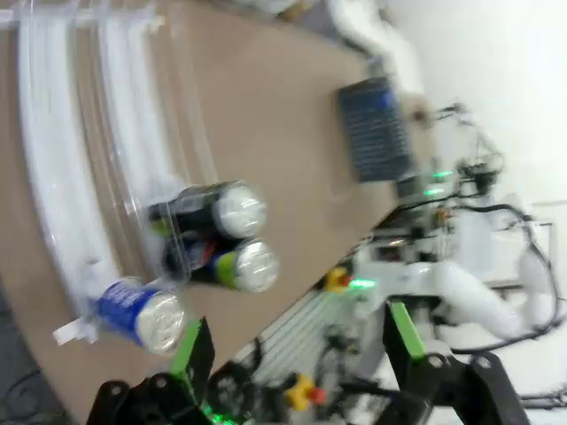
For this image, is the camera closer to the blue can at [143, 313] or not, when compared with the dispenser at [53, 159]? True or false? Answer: true
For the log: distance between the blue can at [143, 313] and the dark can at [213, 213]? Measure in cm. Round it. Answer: about 11 cm
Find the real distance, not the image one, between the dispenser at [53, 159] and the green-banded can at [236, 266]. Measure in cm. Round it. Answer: about 23 cm
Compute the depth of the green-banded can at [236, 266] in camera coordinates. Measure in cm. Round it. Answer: about 30 cm
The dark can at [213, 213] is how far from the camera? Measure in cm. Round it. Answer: about 29 cm
